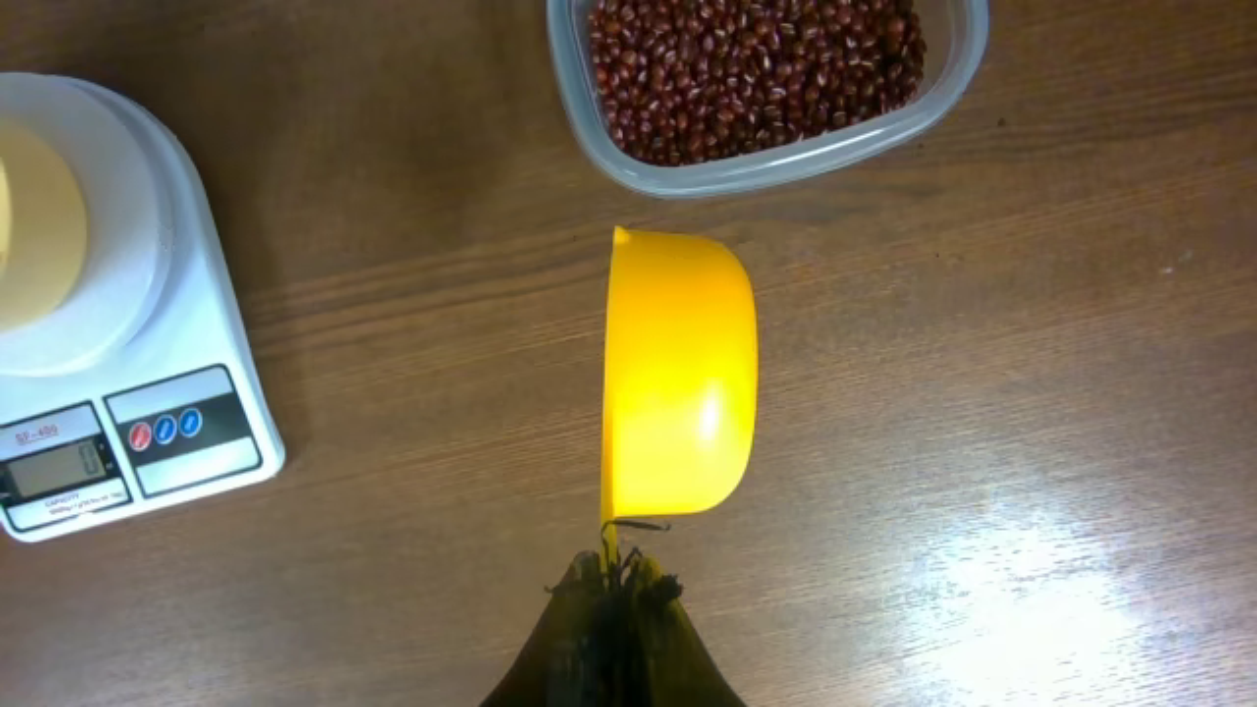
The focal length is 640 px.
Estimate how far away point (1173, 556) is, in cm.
30.8
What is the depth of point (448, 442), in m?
0.329
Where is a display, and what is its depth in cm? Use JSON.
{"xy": [54, 470], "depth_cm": 32.4}
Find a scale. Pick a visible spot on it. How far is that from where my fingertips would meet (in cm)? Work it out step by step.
Where the fingertips would meet: at (621, 586), depth ≈ 9.5 cm
Scale: at (138, 425), depth ≈ 31.9 cm
Forward = object depth - fingertip depth = 31.9 - 9.5 = 22.4 cm
Right of the fingertips ≈ -24.5 cm
Down from the fingertips ≈ 0.2 cm
Straight-line distance = sqrt(forward^2 + right^2 + down^2) = sqrt(22.4^2 + (-24.5)^2 + 0.2^2) = 33.2 cm
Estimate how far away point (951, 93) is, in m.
0.238
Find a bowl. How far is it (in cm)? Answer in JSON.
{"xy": [653, 179], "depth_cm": 24.6}
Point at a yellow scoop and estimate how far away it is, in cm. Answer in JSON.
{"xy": [696, 450], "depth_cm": 9.7}
